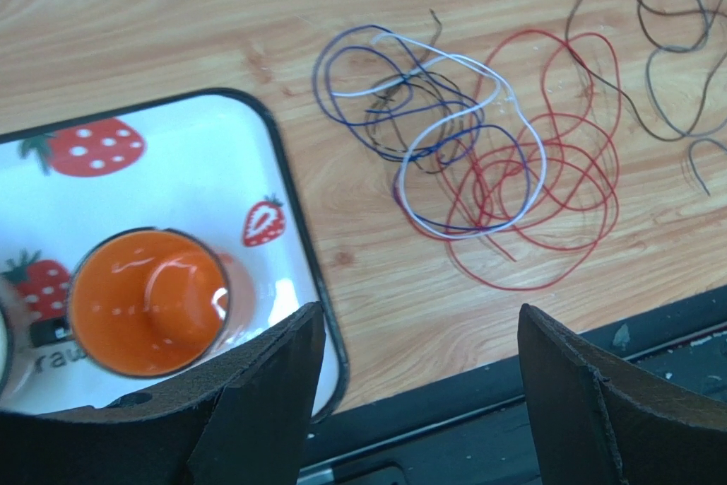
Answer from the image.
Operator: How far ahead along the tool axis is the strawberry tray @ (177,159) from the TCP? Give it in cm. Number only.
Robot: 20.0
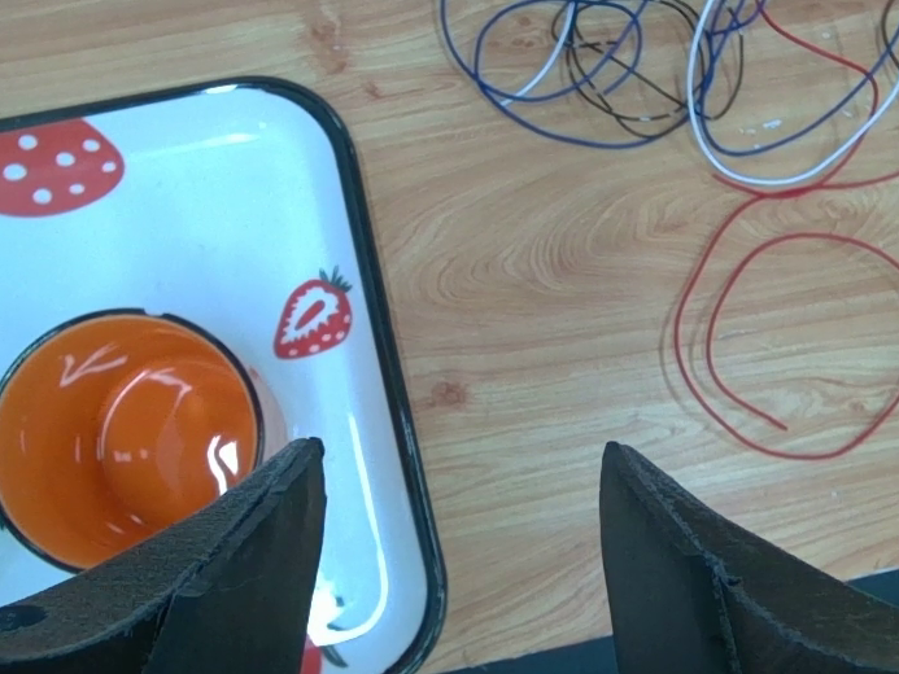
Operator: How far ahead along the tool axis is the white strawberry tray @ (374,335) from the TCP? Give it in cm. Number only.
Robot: 15.7
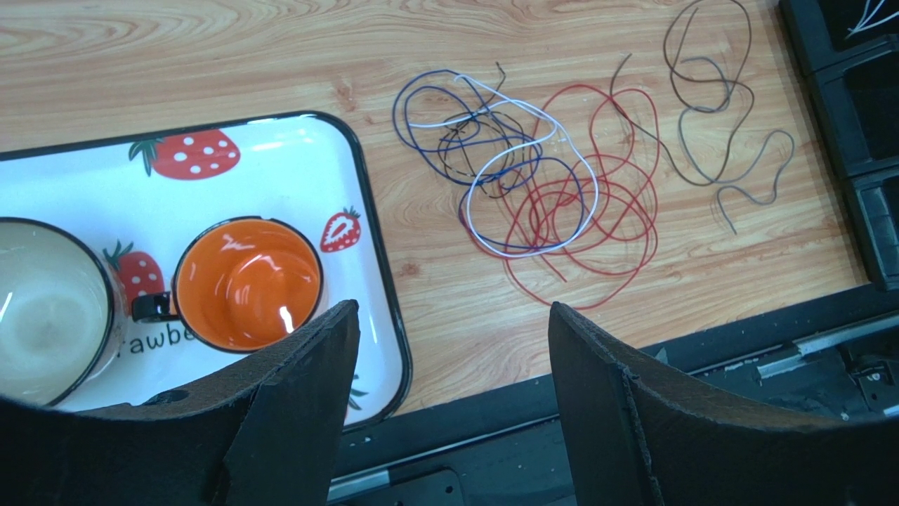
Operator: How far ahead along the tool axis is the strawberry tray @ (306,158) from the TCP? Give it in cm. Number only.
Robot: 23.4
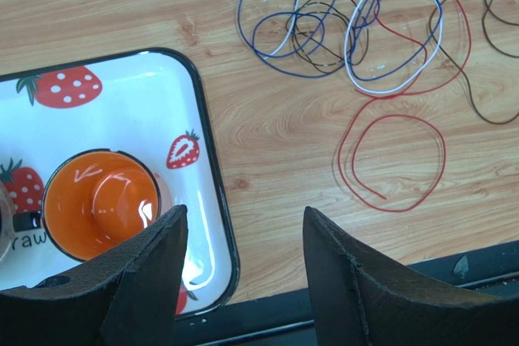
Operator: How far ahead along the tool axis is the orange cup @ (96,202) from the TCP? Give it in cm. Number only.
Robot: 11.5
